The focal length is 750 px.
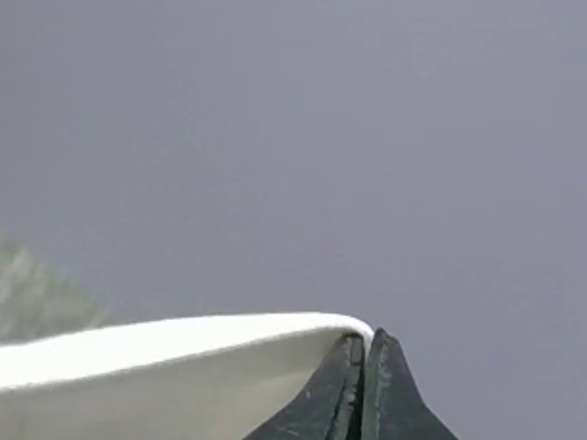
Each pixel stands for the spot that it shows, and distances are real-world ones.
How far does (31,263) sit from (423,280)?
0.48 m

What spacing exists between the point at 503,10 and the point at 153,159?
15.76 inches

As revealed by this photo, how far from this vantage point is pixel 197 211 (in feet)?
2.75

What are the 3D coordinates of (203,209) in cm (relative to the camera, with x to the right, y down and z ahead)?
(-9.4, -1.1, 83.2)

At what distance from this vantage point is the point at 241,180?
79.9cm

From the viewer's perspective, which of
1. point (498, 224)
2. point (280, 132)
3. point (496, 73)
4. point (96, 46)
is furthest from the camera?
point (96, 46)

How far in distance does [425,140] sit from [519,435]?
0.34 metres

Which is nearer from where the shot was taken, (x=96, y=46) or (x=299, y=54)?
(x=299, y=54)

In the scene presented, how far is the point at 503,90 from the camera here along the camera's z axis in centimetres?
65.7

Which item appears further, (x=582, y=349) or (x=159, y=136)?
(x=159, y=136)

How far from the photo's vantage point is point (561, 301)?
70.2cm

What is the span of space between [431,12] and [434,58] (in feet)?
0.13

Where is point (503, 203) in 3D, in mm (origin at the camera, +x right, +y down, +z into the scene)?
(198, -16, 692)

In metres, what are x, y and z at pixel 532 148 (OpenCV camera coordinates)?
(0.216, -0.065, 0.663)

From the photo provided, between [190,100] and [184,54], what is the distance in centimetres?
4.6

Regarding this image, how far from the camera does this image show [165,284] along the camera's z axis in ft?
2.93

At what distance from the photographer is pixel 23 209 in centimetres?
93.4

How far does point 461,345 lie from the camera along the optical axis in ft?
2.51

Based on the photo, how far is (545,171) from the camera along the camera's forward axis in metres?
0.67

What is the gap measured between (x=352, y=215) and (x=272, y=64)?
0.546 ft

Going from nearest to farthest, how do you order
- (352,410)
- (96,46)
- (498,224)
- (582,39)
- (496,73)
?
(352,410) → (582,39) → (496,73) → (498,224) → (96,46)

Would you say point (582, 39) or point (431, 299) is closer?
point (582, 39)

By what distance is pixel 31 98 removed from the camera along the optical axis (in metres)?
0.87
